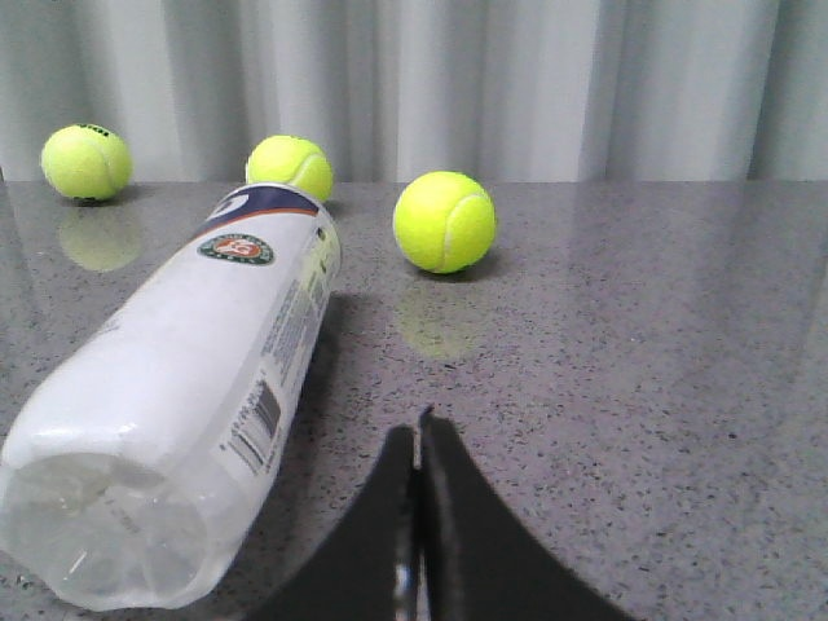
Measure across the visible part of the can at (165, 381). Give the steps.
Real span ≈ 6.7 cm
Endpoints: (88, 340), (285, 445)
Span in the image = sqrt((285 - 88)^2 + (445 - 340)^2) = 223 px
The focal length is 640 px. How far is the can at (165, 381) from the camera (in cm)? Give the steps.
Distance = focal length * real span / span in the image = 640 * 6.7 / 223 = 19.2 cm
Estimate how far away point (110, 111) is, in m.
0.614
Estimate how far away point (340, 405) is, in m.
0.283
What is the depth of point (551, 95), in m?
0.624
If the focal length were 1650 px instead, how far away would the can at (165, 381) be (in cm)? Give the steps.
Distance = focal length * real span / span in the image = 1650 * 6.7 / 223 = 49.6 cm
